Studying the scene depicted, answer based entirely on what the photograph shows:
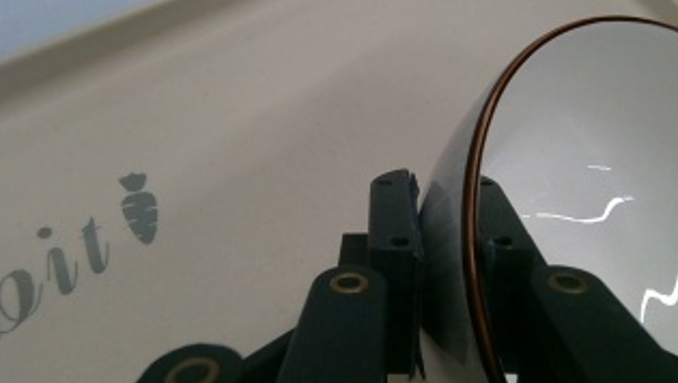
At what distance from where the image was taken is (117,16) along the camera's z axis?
0.138 metres

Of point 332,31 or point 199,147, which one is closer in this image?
point 199,147

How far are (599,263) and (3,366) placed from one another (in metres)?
0.155

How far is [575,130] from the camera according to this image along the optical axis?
118mm

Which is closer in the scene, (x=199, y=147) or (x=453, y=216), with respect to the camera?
(x=453, y=216)

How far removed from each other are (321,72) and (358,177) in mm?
41

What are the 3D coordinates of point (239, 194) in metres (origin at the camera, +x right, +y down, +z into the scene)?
(-0.028, 0.001, 0.137)

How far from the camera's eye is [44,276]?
11.7cm

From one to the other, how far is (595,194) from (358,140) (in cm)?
7.5

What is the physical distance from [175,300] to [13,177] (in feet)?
0.167

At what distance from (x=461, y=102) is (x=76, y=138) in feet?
0.408

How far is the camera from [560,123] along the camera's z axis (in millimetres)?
115

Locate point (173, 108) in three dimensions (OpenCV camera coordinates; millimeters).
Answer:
(-48, -25, 143)

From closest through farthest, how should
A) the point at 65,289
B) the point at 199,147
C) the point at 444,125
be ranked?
1. the point at 65,289
2. the point at 199,147
3. the point at 444,125

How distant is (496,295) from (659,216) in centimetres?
8.9

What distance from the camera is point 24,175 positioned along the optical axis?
0.411 feet

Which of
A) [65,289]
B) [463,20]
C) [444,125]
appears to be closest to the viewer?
[65,289]

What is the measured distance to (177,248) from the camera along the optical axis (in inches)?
5.00

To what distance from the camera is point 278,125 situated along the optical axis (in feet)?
0.489

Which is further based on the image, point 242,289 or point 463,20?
point 463,20

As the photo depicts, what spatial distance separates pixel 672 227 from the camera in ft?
0.411

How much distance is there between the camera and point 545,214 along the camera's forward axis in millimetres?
137

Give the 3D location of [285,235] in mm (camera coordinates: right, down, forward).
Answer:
(-15, 12, 135)
